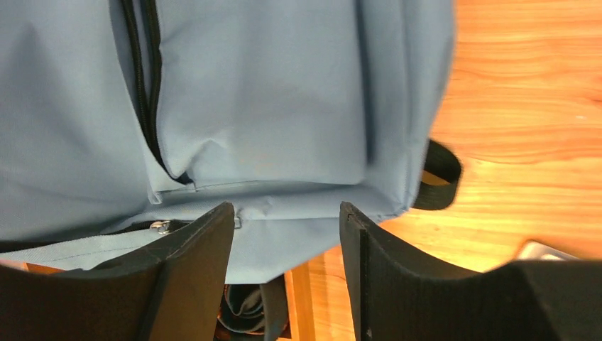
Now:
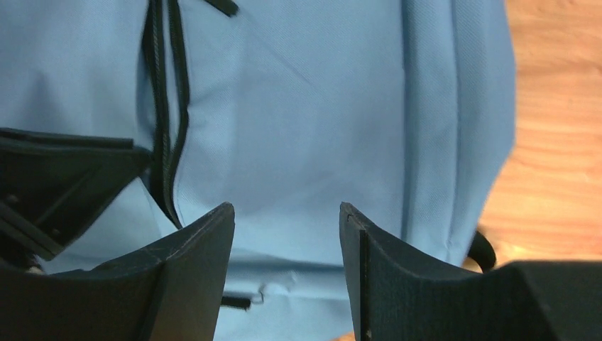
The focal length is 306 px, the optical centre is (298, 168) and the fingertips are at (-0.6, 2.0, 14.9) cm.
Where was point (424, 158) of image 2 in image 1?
[379, 65]
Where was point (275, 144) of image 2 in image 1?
[242, 69]
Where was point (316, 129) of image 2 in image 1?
[278, 50]
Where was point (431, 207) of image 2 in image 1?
[388, 107]
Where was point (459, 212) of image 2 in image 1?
[414, 107]
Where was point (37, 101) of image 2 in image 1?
[26, 55]
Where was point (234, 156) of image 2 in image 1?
[206, 84]
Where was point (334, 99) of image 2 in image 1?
[292, 19]
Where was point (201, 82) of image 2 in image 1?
[171, 20]
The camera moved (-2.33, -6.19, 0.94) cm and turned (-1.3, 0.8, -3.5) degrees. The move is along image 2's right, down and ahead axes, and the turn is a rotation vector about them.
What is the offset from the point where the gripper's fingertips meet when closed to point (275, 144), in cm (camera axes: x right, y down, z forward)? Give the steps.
Same point in image 1: (242, 69)
Lens distortion: small
Corrected for the turn = (242, 69) rotated by (1.3, -0.8, 3.5) degrees = (244, 58)
Parallax in y = 58 - 144 = -86 px
Pixels from centre = 58 - 168 = -110 px
Depth = (focal length × move down - pixels from centre × move ahead) / parallax = (306 × (-6.19) - (-110) × 0.94) / (-86) = (-1894.14 - (-103.4)) / (-86) = -1790.74 / (-86) = 20.8 cm
Right of the camera = (x - centre x) × depth / focal length = (275 - 298) × 20.8 / 306 = -1.6 cm
Down from the camera = (y - centre y) × depth / focal length = (144 - 168) × 20.8 / 306 = -1.6 cm
From the fingertips = (right, down, depth) - fingertips = (-1.6, -1.6, 20.8) - (-0.6, 2.0, 14.9) = (-1.0, -3.6, 5.9) cm
Between the fingers? no
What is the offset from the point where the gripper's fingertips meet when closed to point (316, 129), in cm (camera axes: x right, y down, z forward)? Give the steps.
Same point in image 1: (278, 50)
Lens distortion: small
Corrected for the turn = (278, 50) rotated by (1.3, -0.8, 3.5) degrees = (281, 41)
Parallax in y = 41 - 129 = -88 px
Pixels from centre = 41 - 168 = -127 px
Depth = (focal length × move down - pixels from centre × move ahead) / parallax = (306 × (-6.19) - (-127) × 0.94) / (-88) = (-1894.14 - (-119.38)) / (-88) = -1774.76 / (-88) = 20.2 cm
Right of the camera = (x - centre x) × depth / focal length = (316 - 298) × 20.2 / 306 = 1.2 cm
Down from the camera = (y - centre y) × depth / focal length = (129 - 168) × 20.2 / 306 = -2.6 cm
From the fingertips = (right, down, depth) - fingertips = (1.2, -2.6, 20.2) - (-0.6, 2.0, 14.9) = (1.8, -4.6, 5.3) cm
Between the fingers? no
